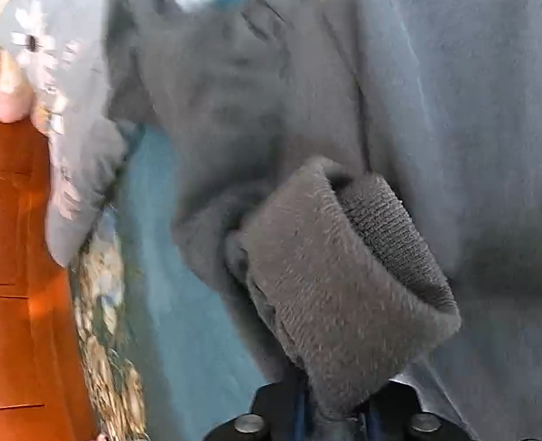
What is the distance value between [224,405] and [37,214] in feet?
2.925

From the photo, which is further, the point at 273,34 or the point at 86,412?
the point at 86,412

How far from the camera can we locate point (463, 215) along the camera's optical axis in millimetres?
129

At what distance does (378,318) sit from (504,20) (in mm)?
141

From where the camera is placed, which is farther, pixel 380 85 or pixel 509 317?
pixel 380 85

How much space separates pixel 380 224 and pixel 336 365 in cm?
4.3

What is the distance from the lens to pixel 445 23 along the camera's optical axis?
134 millimetres

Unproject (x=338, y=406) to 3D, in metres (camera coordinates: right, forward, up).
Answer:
(0.018, 0.090, -0.052)

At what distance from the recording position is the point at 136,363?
0.441 metres

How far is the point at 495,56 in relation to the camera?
0.121m

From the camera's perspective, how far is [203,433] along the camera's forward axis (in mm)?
297

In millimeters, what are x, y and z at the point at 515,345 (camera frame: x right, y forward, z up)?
(94, 109, -47)

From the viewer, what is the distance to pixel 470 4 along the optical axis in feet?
0.417

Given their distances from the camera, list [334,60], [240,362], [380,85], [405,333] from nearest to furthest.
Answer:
[405,333] < [380,85] < [334,60] < [240,362]

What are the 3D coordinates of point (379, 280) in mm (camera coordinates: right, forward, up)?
(29, 91, -16)

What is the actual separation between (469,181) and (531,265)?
0.042m

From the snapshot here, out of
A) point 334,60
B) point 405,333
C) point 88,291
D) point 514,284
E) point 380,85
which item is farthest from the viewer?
point 88,291

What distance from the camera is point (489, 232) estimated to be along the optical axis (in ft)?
0.400

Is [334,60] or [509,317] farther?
[334,60]

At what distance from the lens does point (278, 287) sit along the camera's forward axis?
0.358ft

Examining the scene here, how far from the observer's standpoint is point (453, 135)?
5.20 inches

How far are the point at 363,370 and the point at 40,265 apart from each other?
0.965 meters

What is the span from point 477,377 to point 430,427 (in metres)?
0.072
